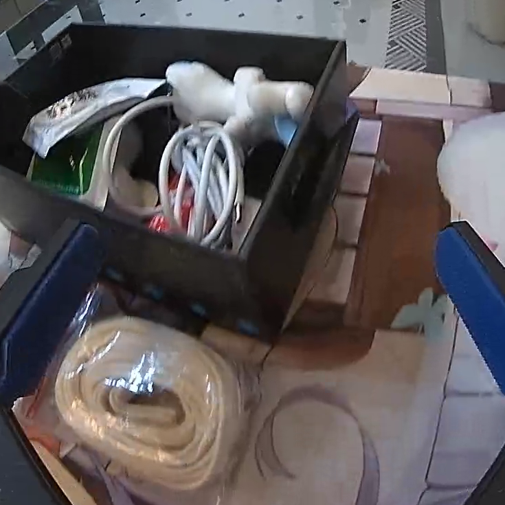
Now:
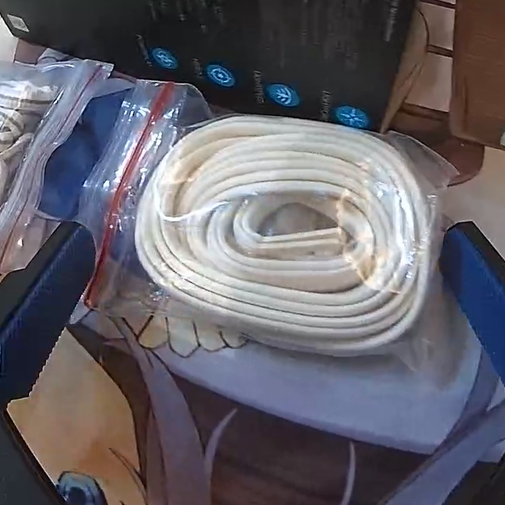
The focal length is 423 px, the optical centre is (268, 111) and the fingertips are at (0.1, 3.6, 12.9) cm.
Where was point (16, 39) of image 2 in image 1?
[9, 232]
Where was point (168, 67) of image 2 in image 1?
[115, 279]
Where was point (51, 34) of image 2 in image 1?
[32, 237]
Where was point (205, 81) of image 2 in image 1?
[146, 290]
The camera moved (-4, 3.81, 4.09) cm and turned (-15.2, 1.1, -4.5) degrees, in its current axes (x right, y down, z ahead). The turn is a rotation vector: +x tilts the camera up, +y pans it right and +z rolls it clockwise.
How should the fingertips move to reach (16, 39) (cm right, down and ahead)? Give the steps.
Same point in image 1: (9, 232)
Lens distortion: too large to triangulate
Depth ≈ 17.8 cm
Right of the camera ≈ -12.4 cm
Down from the camera ≈ -3.5 cm
From the fingertips = (right, down, depth) - fingertips = (-12.4, -3.5, 17.8) - (0.1, 3.6, 12.9) = (-12.5, -7.1, 4.9) cm
Between the fingers? no
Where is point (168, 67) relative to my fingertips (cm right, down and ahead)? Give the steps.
Same point in image 1: (115, 279)
Lens distortion: too large to triangulate
Depth ≈ 14.1 cm
Right of the camera = (x - centre x) × depth / focal length = (168 - 268) × 14.1 / 423 = -3.3 cm
Down from the camera = (y - centre y) × depth / focal length = (67 - 111) × 14.1 / 423 = -1.5 cm
From the fingertips = (right, down, depth) - fingertips = (-3.3, -1.5, 14.1) - (0.1, 3.6, 12.9) = (-3.4, -5.1, 1.2) cm
Between the fingers? no
